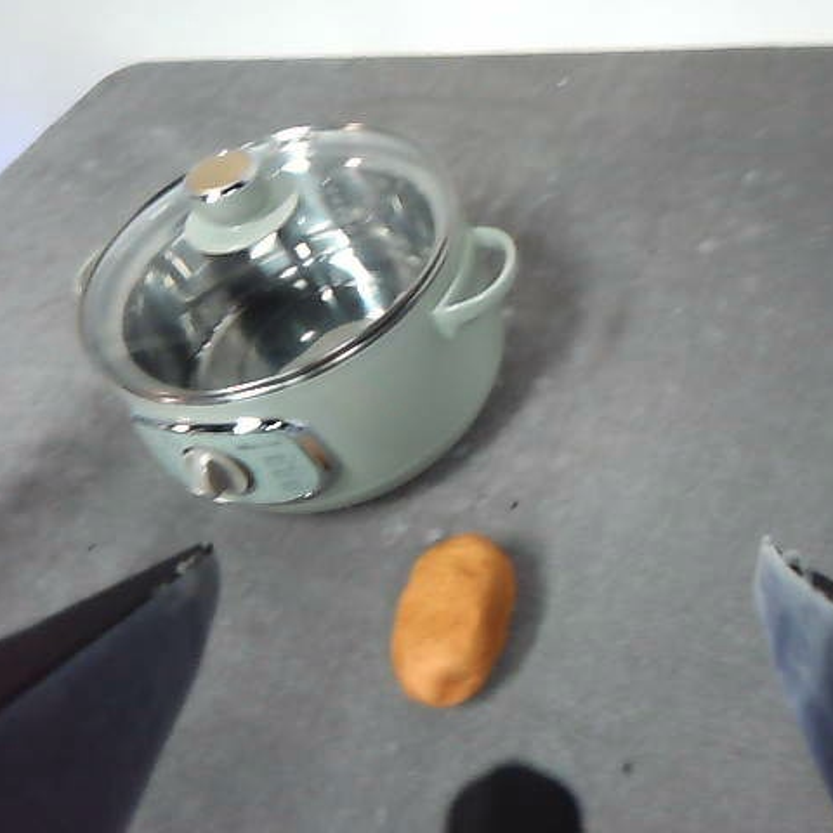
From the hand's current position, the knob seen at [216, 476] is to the left.
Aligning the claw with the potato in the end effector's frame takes 2.5cm left and 16.6cm down.
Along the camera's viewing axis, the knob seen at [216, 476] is 44.3cm out.
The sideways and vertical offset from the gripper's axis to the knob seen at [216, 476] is 16.2cm left and 12.1cm down.
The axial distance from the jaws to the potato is 22.0cm.
